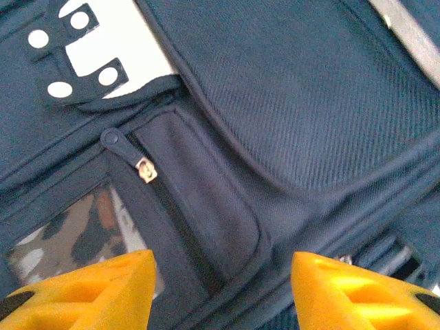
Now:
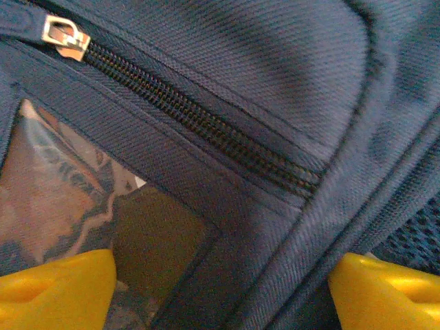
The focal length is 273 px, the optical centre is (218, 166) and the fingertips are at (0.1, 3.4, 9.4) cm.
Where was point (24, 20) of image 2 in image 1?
[132, 155]
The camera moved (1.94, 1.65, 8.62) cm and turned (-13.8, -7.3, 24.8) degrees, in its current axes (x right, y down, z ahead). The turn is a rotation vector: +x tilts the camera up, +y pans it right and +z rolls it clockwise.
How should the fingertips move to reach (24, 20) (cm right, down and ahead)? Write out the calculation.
Same point in image 1: (132, 155)
Lens distortion: small
With the camera's turn undone = (132, 155) rotated by (13.8, 7.3, -24.8) degrees = (156, 121)
Parallax in x = 156 − 24 = 132 px
Pixels from centre = 156 − 218 = -62 px
Depth = (focal length × move right − pixels from centre × move ahead) ÷ parallax = (273 × 1.94 − (-62) × 8.62) ÷ 132 = (529.62 − (-534.44)) ÷ 132 = 1064.06 ÷ 132 = 8.1 cm
Right of the camera = (x − centre x) × depth ÷ focal length = (24 − 218) × 8.1 ÷ 273 = -5.8 cm
Down from the camera = (y − centre y) × depth ÷ focal length = (20 − 166) × 8.1 ÷ 273 = -4.3 cm
From the fingertips = (right, down, depth) − fingertips = (-5.8, -4.3, 8.1) − (0.1, 3.4, 9.4) = (-5.9, -7.7, -1.3) cm
Between the fingers? no
